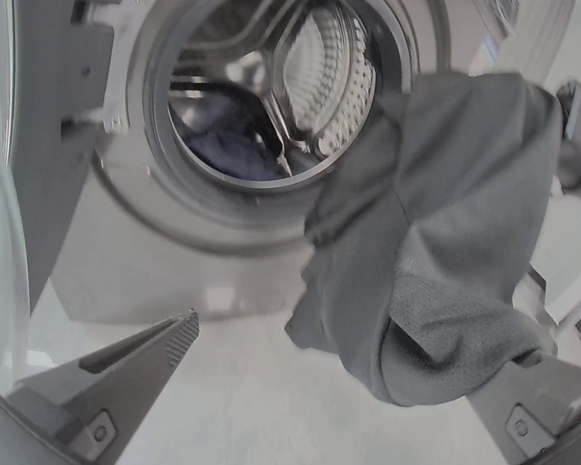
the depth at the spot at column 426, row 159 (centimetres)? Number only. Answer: 14.0
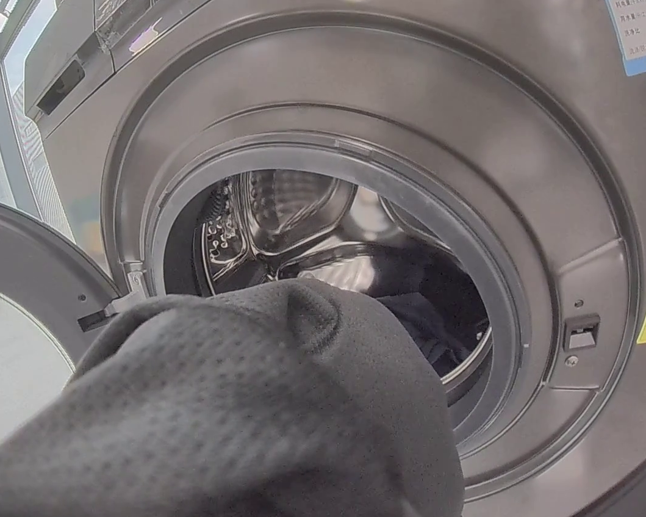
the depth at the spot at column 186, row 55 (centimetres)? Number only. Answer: 16.2
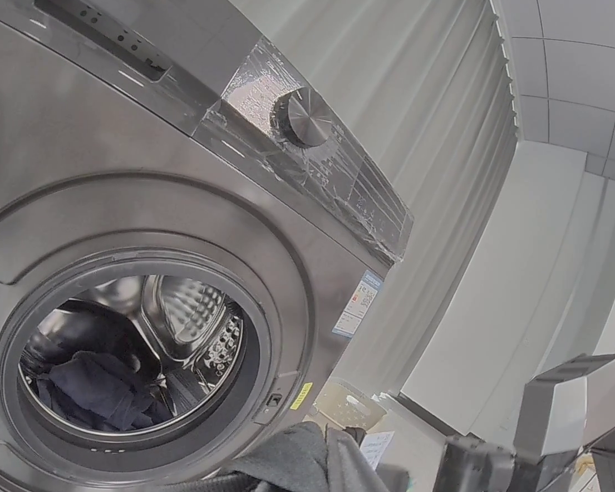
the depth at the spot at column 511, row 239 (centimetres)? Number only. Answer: 222.6
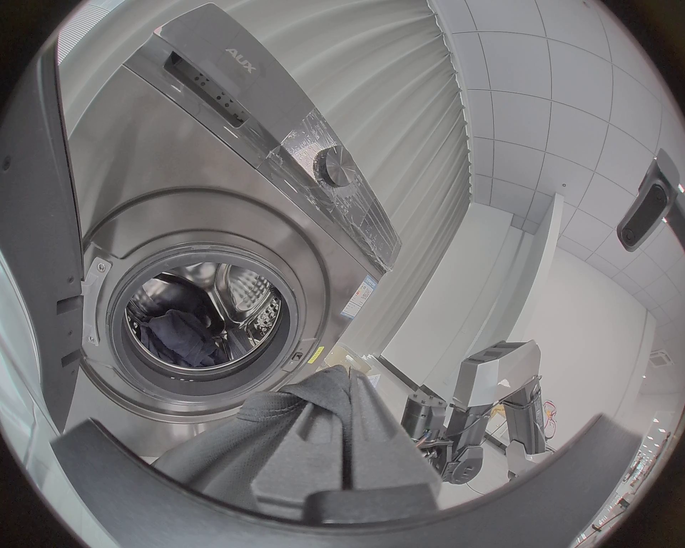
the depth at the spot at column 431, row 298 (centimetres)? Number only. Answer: 234.9
